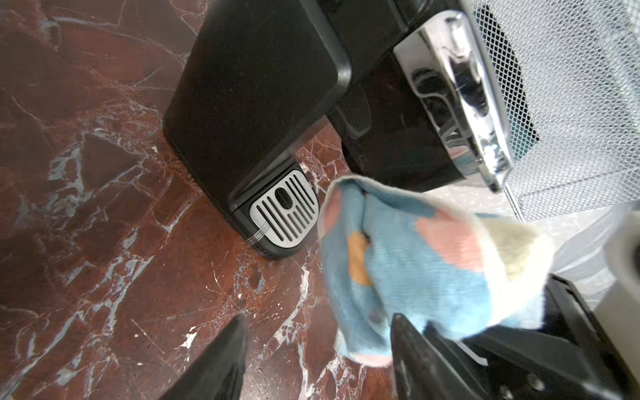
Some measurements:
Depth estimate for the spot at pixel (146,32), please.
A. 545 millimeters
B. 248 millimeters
B
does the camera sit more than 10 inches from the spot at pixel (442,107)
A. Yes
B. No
B
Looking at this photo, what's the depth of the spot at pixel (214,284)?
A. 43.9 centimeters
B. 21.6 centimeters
B
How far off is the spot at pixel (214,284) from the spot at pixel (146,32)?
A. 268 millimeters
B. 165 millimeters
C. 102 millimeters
A
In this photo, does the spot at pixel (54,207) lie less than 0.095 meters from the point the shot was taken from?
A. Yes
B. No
B
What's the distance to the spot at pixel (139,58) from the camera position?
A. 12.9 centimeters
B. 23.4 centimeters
B
